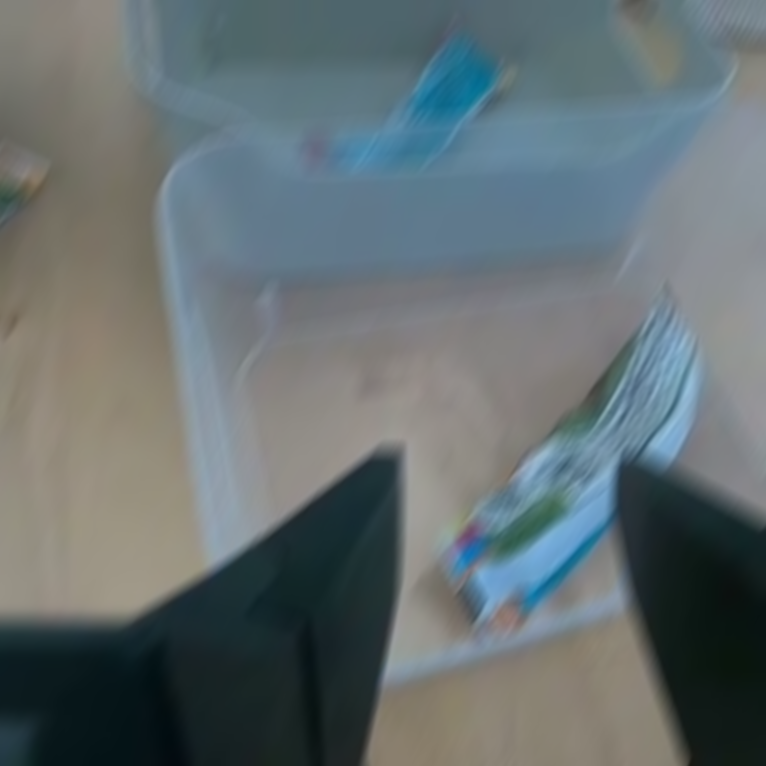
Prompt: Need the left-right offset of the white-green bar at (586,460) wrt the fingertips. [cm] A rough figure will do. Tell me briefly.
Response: 3 cm right or so.

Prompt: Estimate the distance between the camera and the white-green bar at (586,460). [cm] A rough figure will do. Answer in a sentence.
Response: Its depth is about 20 cm.

